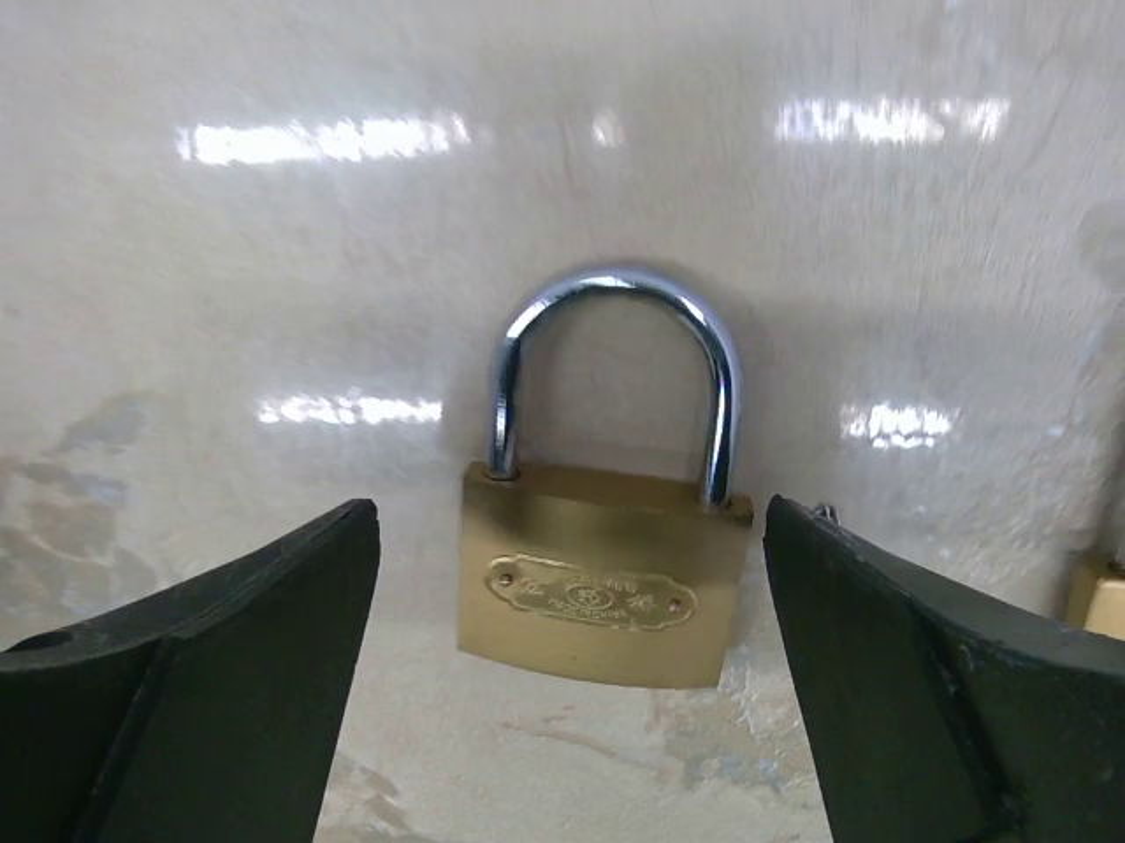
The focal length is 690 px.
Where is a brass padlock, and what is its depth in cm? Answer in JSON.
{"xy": [600, 575], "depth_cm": 16.0}
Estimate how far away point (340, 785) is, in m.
0.222
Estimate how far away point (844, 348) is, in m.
0.148
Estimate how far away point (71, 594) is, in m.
0.208
